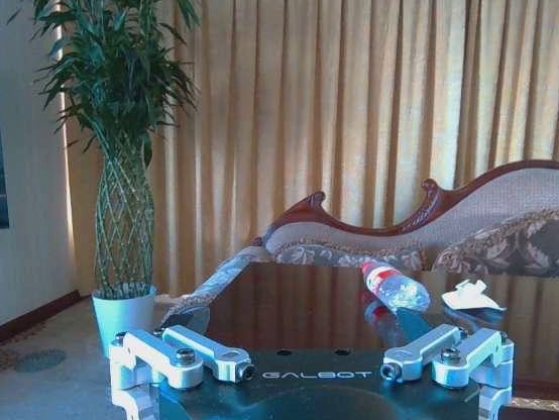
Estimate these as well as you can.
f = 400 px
How far away from the viewer does the point at (517, 173) sit in cm? Answer: The depth is 194 cm.
How far away from the viewer does the point at (187, 235) sit in cm? Answer: The depth is 280 cm.
How far away from the viewer does the point at (454, 32) sit in cm? Answer: The depth is 238 cm.
How far away from the viewer does the point at (286, 115) sit in cm? Answer: The depth is 262 cm.
How far away from the viewer does the point at (155, 258) sit in cm? Answer: The depth is 282 cm.
How far away from the viewer does the point at (222, 158) sit in cm? Answer: The depth is 271 cm.
distance from camera to the point at (463, 54) in cm? Answer: Depth: 239 cm.
